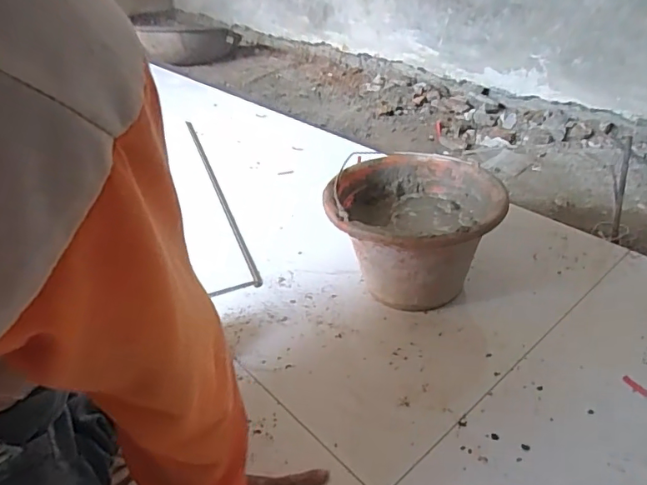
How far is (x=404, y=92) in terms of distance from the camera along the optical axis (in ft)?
5.882

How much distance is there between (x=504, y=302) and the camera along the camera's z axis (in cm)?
74.5

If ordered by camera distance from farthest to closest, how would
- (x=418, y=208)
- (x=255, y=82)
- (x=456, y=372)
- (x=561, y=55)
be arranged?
1. (x=255, y=82)
2. (x=561, y=55)
3. (x=418, y=208)
4. (x=456, y=372)

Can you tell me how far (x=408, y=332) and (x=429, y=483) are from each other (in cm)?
23.2

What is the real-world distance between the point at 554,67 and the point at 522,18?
177 millimetres

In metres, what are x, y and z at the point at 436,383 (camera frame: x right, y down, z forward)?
(0.146, 0.182, 0.629)

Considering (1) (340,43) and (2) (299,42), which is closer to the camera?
(1) (340,43)

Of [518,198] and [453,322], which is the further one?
[518,198]

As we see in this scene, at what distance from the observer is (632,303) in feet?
2.339

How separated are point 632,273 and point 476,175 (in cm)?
31.3

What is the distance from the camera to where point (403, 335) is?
28.02 inches

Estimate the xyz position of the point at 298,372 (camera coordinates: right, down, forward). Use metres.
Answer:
(-0.032, 0.176, 0.681)

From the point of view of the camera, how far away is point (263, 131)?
1.511 m

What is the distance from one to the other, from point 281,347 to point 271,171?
24.70 inches

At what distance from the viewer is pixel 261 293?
2.745 ft

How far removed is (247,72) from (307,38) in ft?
1.147

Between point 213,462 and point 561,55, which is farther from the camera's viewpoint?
point 561,55

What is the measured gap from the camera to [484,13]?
1540 mm

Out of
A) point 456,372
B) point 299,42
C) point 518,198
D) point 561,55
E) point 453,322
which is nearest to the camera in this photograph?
point 456,372

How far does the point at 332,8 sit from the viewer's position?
2.117m

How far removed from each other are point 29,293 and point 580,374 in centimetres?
64.8

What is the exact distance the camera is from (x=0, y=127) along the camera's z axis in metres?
0.128

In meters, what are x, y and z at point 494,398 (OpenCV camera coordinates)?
(0.215, 0.196, 0.604)
